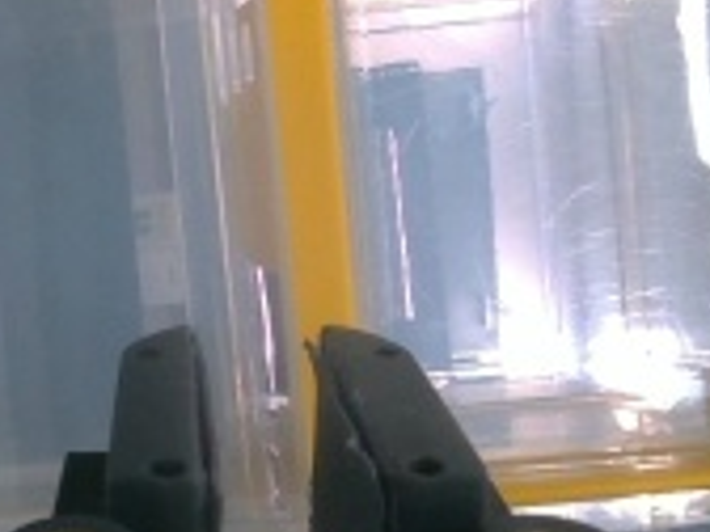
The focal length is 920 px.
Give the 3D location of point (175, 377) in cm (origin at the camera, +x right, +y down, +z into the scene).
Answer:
(-1.8, 1.1, 8.8)

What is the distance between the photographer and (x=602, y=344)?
0.532 feet

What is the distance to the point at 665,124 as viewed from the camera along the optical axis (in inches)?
6.42

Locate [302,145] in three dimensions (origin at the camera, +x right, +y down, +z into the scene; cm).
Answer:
(-0.8, -1.7, 13.4)

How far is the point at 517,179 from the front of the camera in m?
0.16

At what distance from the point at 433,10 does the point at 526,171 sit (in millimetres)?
31

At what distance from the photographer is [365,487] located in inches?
2.96

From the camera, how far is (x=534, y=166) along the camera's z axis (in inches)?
6.48

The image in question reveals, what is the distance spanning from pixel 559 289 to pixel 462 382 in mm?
22

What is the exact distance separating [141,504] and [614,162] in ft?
0.38

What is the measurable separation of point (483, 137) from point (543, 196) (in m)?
0.01

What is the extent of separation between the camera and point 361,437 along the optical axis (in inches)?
3.08

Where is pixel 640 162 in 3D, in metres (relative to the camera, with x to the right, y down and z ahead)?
(0.046, -0.016, 0.165)

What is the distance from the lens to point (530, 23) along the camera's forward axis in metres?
0.17

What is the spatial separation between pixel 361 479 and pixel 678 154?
10.6 centimetres

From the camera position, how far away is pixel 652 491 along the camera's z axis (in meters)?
0.14

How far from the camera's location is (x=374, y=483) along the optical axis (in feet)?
0.24
